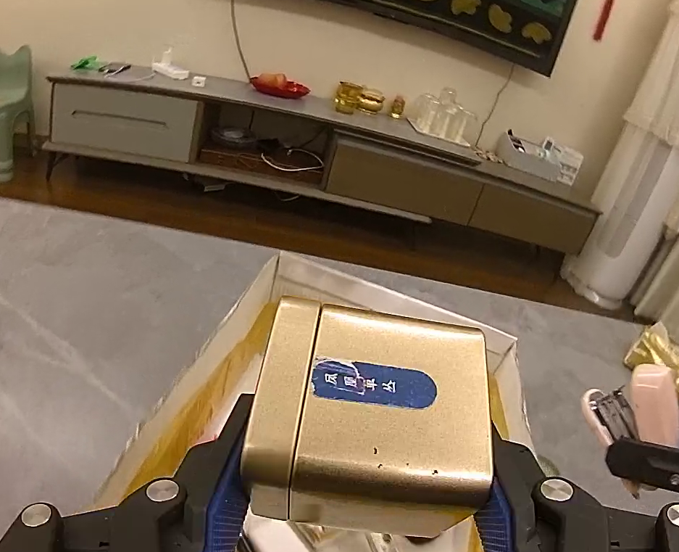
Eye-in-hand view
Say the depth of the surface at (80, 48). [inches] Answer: Its depth is about 58.5 in.
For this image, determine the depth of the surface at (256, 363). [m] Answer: Depth: 0.418 m.
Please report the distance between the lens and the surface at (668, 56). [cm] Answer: Estimated at 133.0 cm.
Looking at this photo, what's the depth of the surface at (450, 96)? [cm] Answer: That's 163.4 cm.
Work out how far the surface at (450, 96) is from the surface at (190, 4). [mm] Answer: 1103 mm
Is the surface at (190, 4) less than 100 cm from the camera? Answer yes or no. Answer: no
